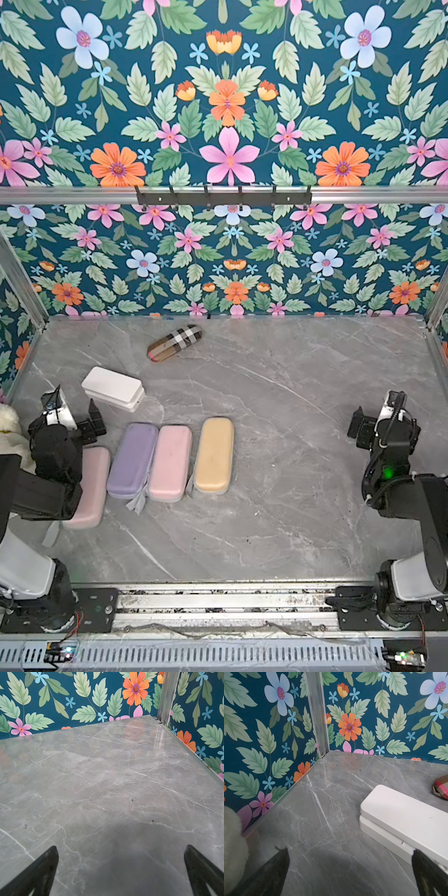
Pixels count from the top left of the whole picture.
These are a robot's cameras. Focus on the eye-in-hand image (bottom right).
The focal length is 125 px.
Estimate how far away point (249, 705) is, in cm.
24.9
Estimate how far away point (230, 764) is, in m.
0.234
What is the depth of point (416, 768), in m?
0.374
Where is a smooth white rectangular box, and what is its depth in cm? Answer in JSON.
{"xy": [417, 827], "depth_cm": 16.5}
